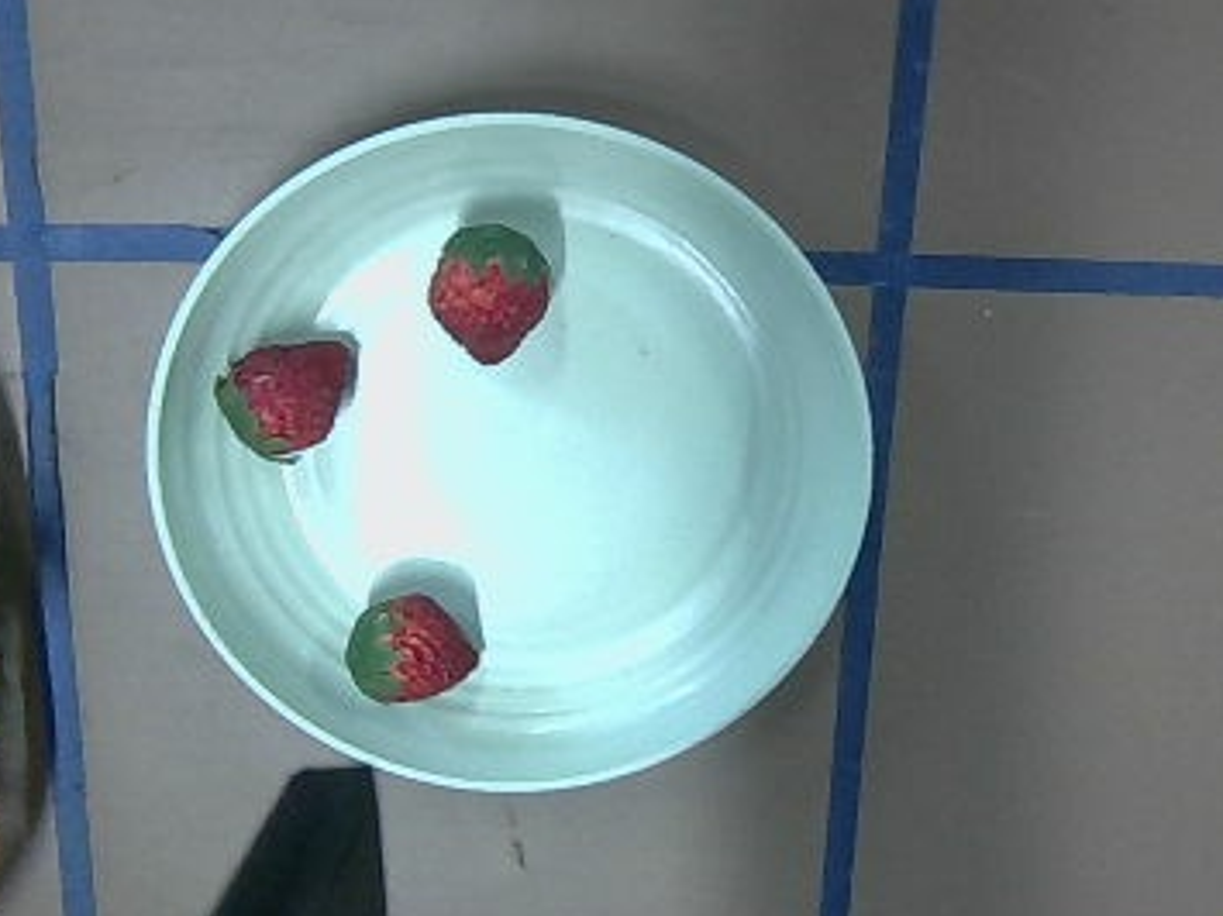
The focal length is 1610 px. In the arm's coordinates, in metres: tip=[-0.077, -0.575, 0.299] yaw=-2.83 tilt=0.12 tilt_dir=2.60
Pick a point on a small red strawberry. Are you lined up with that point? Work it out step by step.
Small red strawberry: at (487, 287)
Spot straight below the gripper: (729, 237)
Gap right in the picture ≈ -0.063 m
Gap up in the picture ≈ -0.008 m
Picture right, in the arm's axes = (cos(yaw), sin(yaw)) = (cos(-2.83), sin(-2.83)) = (-0.952, -0.307)
Picture up, in the arm's axes = (-sin(yaw), cos(yaw)) = (0.307, -0.952)
Move = gap right × picture right + gap up × picture up = -0.063 × (-0.952, -0.307) + (-0.008) × (0.307, -0.952) = (0.058, 0.027) m
Goal = tip + move = (-0.077, -0.575) + (0.058, 0.027) = (-0.019, -0.548) m
Distance to move = √(0.058² + 0.027²) = 0.064 m
Lined up (within 0.02 m)? 0.064 ≥ 0.02, so no
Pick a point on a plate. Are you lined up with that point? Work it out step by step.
Plate: at (632, 501)
Spot straight below the gripper: (729, 237)
Gap right in the picture ≈ -0.030 m
Gap up in the picture ≈ -0.080 m
Picture right, in the arm's axes = (cos(yaw), sin(yaw)) = (cos(-2.83), sin(-2.83)) = (-0.952, -0.307)
Picture up, in the arm's axes = (-sin(yaw), cos(yaw)) = (0.307, -0.952)
Move = gap right × picture right + gap up × picture up = -0.030 × (-0.952, -0.307) + (-0.080) × (0.307, -0.952) = (0.004, 0.085) m
Goal = tip + move = (-0.077, -0.575) + (0.004, 0.085) = (-0.073, -0.490) m
Distance to move = √(0.004² + 0.085²) = 0.085 m
Lined up (within 0.02 m)? 0.085 ≥ 0.02, so no
